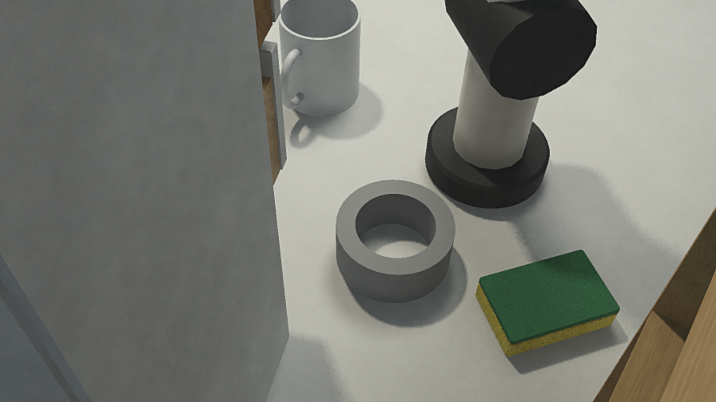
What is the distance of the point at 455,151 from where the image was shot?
76.8 centimetres

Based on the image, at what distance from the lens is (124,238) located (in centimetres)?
29.7

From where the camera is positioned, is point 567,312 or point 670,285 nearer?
point 670,285

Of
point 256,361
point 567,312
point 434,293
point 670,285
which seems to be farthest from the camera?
point 434,293

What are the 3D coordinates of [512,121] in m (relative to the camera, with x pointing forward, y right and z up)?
(0.702, 0.148, 0.076)

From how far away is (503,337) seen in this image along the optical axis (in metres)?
0.65

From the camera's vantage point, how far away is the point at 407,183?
722 mm

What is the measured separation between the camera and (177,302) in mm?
372

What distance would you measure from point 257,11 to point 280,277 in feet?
0.71

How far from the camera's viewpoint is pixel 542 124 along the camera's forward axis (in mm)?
846

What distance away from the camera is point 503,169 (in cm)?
75.3

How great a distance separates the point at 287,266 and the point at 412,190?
0.14 m

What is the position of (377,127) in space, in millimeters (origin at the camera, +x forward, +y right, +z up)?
(838, 22, 84)

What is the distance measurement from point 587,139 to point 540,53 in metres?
0.24

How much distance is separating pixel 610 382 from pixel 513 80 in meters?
0.26

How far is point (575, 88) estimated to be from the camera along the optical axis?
88.6 centimetres

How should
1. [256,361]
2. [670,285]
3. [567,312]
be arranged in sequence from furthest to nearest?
[567,312] → [256,361] → [670,285]

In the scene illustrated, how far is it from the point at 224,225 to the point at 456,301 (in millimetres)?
333

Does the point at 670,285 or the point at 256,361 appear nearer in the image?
the point at 670,285

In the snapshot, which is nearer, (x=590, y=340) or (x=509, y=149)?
(x=590, y=340)

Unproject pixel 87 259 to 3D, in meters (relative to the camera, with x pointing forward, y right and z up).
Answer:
(0.271, -0.100, -0.022)

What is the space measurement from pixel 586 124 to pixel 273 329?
45.7cm

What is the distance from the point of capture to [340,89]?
2.701 ft
